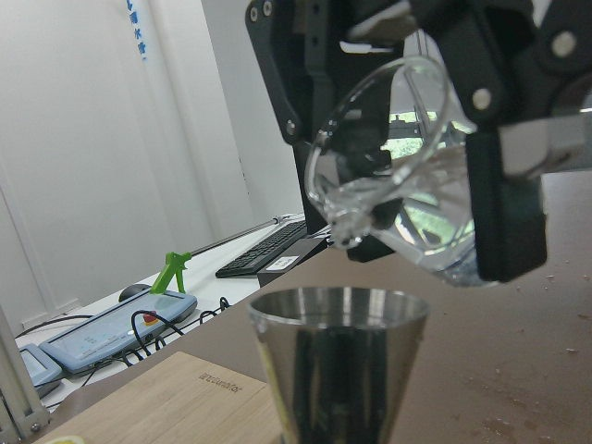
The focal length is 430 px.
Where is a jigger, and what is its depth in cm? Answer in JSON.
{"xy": [338, 347], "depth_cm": 11.5}
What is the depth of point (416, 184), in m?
0.125
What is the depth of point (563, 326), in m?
0.478
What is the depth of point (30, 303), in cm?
224.2
